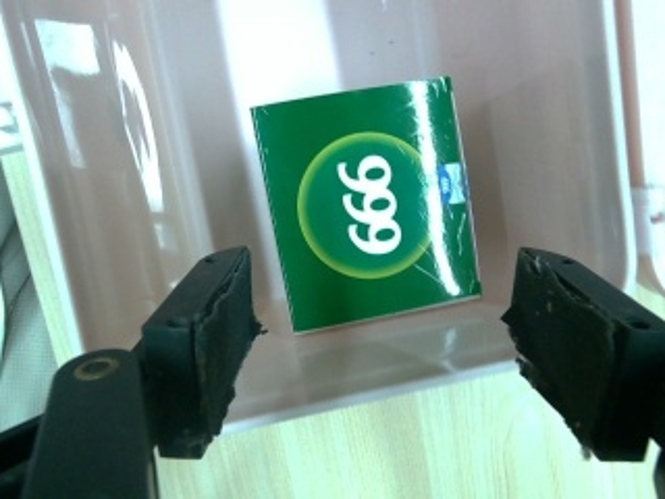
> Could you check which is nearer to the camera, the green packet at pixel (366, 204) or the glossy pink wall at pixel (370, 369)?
glossy pink wall
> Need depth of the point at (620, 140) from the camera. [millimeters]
123
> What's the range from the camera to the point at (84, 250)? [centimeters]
12.3
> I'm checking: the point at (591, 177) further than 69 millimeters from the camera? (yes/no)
yes
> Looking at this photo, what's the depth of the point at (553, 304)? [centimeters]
8.6
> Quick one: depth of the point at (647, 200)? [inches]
4.9
